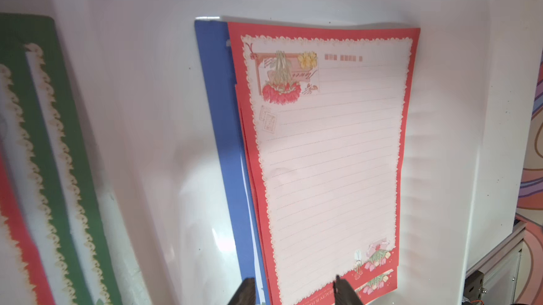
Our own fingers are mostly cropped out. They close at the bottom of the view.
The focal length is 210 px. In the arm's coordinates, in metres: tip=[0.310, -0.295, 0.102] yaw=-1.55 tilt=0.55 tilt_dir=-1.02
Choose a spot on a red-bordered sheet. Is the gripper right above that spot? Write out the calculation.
Red-bordered sheet: at (324, 84)
Going straight down, the gripper lands at: (244, 221)
Error right in the picture ≈ 0.071 m
Error up in the picture ≈ 0.103 m
Picture right, in the arm's axes = (cos(yaw), sin(yaw)) = (cos(-1.55), sin(-1.55)) = (0.021, -1.000)
Picture up, in the arm's axes = (-sin(yaw), cos(yaw)) = (1.000, 0.021)
Move = error right · picture right + error up · picture up = 0.071 · (0.021, -1.000) + 0.103 · (1.000, 0.021) = (0.104, -0.069) m
New position = tip + move = (0.310, -0.295) + (0.104, -0.069) = (0.414, -0.364) m
Length of the move = √(0.104² + (-0.069)²) = 0.125 m
Lined up (within 0.02 m)? 0.125 ≥ 0.02, so no
